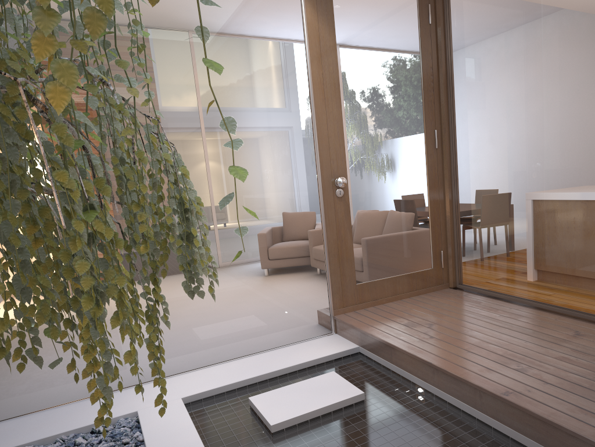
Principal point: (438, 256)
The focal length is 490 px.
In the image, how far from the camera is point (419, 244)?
401cm

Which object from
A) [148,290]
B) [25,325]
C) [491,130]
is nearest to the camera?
[25,325]

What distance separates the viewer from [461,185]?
13.1 ft

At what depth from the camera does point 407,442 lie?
7.21 feet

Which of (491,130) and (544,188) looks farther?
(491,130)

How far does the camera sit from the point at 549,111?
3.16 m

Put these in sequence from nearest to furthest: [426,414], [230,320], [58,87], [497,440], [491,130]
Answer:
[58,87]
[497,440]
[426,414]
[230,320]
[491,130]

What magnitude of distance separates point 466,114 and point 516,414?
8.15 feet

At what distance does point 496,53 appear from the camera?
11.4 feet

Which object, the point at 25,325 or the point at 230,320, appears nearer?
the point at 25,325

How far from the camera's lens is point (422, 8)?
3.78 metres

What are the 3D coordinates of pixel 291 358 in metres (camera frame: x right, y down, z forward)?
(-0.93, 0.67, 3.20)

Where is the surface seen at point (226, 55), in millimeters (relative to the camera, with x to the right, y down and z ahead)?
(-1311, -1244, 3021)

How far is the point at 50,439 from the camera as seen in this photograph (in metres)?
2.40

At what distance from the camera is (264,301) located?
10.9ft

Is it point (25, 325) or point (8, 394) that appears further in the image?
point (8, 394)

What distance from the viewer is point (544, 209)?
3.31 metres

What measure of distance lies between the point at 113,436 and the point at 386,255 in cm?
207

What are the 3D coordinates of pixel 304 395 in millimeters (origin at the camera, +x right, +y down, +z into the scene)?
(-690, 749, 2640)

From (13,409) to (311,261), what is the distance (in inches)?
70.7

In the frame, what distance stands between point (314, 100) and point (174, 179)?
7.85 ft

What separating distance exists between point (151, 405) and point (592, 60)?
10.2 ft

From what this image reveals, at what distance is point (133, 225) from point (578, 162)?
2527mm
